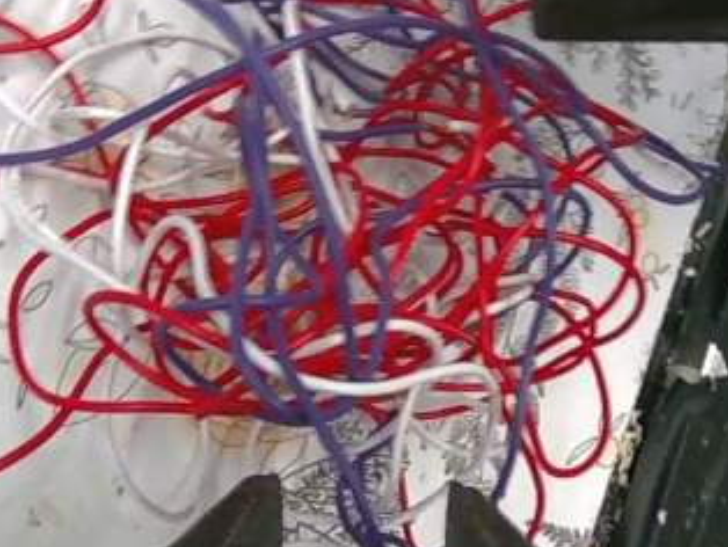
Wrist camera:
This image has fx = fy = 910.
**Question:** How far is the surface at (89, 235) from me, looking through this camera? Answer in millimeters.
**Answer:** around 186 mm

**Question:** Which of the two, the surface at (142, 473) or the surface at (522, 249), is further from the camera?
**Answer:** the surface at (522, 249)

**Question:** Would the surface at (696, 367) be more than 580 mm from the camera in this shot?
**Answer:** no

**Question:** Length of the straight line joining the surface at (89, 235) and the surface at (142, 473)? Answer in millimeters.
**Answer:** around 51 mm

**Question:** Work out how far the surface at (288, 434) is from the camera's viewpoint. Answer in millimeters.
**Answer:** around 205 mm

